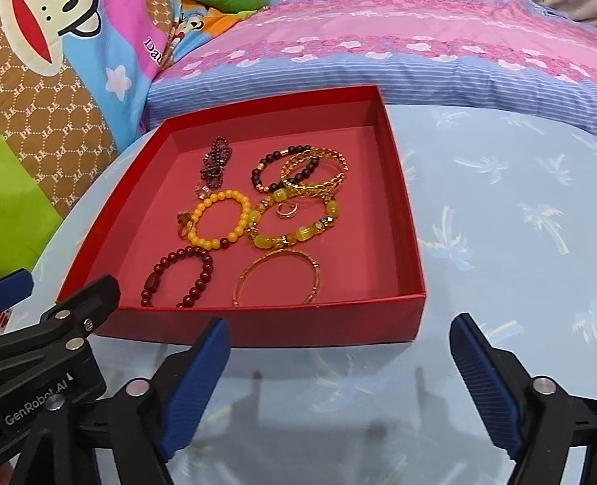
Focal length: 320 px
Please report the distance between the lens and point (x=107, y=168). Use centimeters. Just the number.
40.2
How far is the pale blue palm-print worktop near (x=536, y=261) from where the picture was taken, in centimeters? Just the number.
17.9
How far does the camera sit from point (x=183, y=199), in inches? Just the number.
11.9
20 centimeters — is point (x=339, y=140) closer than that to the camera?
nope
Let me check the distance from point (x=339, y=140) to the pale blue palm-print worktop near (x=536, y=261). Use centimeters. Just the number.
21.4
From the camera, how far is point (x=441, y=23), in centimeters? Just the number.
49.0
